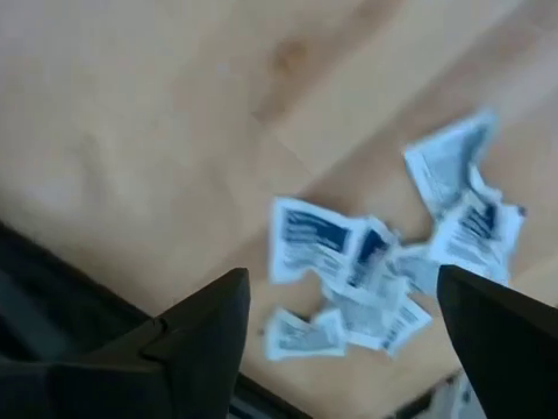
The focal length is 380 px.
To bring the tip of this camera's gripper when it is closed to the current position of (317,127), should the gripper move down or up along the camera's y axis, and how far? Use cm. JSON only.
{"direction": "up", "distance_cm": 5.9}

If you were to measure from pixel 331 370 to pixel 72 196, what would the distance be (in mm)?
191

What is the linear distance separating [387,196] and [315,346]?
4.15 inches

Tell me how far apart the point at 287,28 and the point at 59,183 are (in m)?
0.128

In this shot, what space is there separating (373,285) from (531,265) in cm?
10.5

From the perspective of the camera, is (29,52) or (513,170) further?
(513,170)

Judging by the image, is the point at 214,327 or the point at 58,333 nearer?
the point at 214,327

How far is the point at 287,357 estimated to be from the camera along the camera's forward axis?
0.246 m

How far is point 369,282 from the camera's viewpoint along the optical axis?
209 millimetres

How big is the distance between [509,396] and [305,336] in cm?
16.7

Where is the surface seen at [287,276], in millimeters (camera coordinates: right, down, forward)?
(5, 38, 212)

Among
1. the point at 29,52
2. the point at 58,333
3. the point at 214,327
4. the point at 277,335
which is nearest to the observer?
the point at 214,327

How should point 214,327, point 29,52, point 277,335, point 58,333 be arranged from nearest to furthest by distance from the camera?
point 214,327 → point 29,52 → point 58,333 → point 277,335

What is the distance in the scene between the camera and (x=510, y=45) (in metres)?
0.165

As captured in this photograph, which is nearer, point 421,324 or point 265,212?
point 265,212

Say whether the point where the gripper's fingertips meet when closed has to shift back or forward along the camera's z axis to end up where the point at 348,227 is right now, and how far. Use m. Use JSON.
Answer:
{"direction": "forward", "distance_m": 0.090}

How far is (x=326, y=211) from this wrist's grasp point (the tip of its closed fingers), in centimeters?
9.1

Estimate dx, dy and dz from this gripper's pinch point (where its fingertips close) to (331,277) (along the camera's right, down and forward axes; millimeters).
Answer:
(11, 17, 98)

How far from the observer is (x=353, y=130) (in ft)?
0.593

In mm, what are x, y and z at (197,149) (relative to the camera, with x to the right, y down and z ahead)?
(-38, -28, 182)

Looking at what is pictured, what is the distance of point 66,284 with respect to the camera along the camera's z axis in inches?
7.77

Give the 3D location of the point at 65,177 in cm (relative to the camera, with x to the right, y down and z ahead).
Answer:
(-10.1, -1.5, 18.5)

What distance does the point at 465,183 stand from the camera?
0.189 metres

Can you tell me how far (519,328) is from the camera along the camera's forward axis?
6.7cm

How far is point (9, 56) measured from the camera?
161 mm

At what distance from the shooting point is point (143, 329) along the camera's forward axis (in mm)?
71

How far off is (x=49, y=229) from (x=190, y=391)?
0.165m
